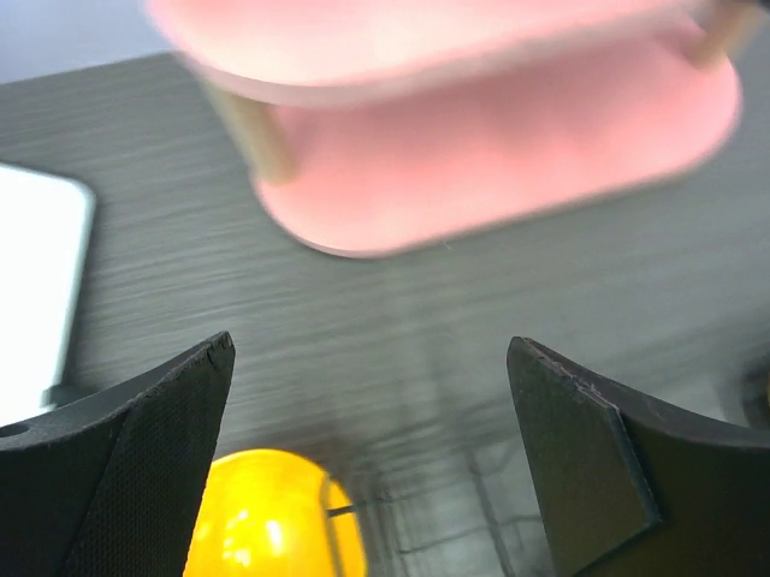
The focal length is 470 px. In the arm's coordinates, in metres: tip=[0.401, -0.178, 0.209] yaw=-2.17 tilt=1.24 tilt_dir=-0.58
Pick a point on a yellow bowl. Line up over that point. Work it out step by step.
Yellow bowl: pixel (266, 517)
Spot straight below the gripper: (400, 416)
Offset right in the image ≈ -0.089 m
Offset up in the image ≈ -0.065 m
Image right, in the arm's axes = (cos(yaw), sin(yaw)) = (cos(-2.17), sin(-2.17)) = (-0.564, -0.826)
Image up, in the arm's axes = (-sin(yaw), cos(yaw)) = (0.826, -0.564)
Move = offset right × image right + offset up × image up = -0.089 × (-0.564, -0.826) + (-0.065) × (0.826, -0.564) = (-0.003, 0.110) m
New position = tip + move = (0.401, -0.178) + (-0.003, 0.110) = (0.398, -0.068) m
Length of the move = √((-0.003)² + 0.110²) = 0.110 m
Already lined up (within 0.02 m)? 0.110 ≥ 0.02, so no
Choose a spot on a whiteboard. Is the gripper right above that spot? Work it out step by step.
Whiteboard: pixel (36, 289)
Spot straight below the gripper: (400, 416)
Offset right in the image ≈ -0.266 m
Offset up in the image ≈ 0.090 m
Image right, in the arm's axes = (cos(yaw), sin(yaw)) = (cos(-2.17), sin(-2.17)) = (-0.564, -0.826)
Image up, in the arm's axes = (-sin(yaw), cos(yaw)) = (0.826, -0.564)
Move = offset right × image right + offset up × image up = -0.266 × (-0.564, -0.826) + 0.090 × (0.826, -0.564) = (0.224, 0.169) m
New position = tip + move = (0.401, -0.178) + (0.224, 0.169) = (0.625, -0.009) m
Length of the move = √(0.224² + 0.169²) = 0.281 m
Lined up (within 0.02 m)? 0.281 ≥ 0.02, so no
